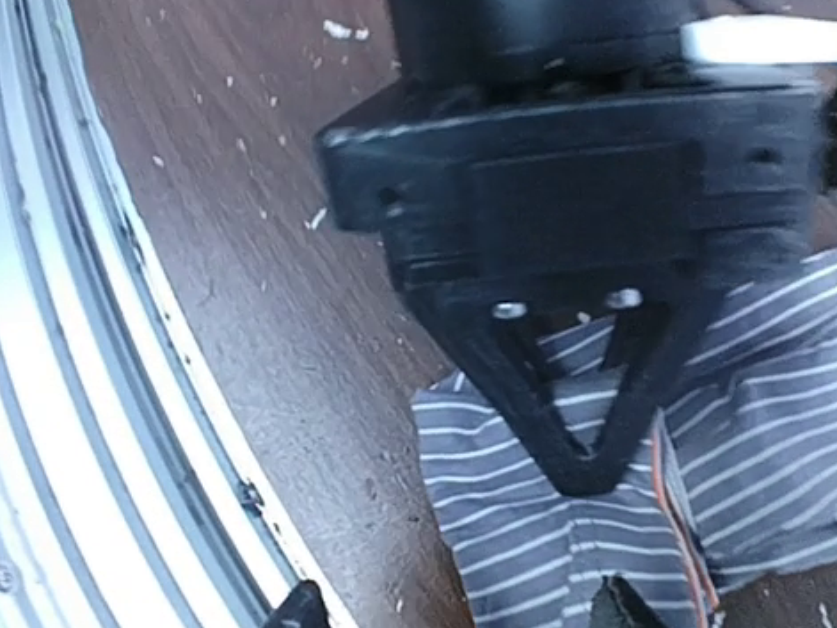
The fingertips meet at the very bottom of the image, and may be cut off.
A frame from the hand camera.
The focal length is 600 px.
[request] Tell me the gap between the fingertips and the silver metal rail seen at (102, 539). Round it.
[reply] around 13 centimeters
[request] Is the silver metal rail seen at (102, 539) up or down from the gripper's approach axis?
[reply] down
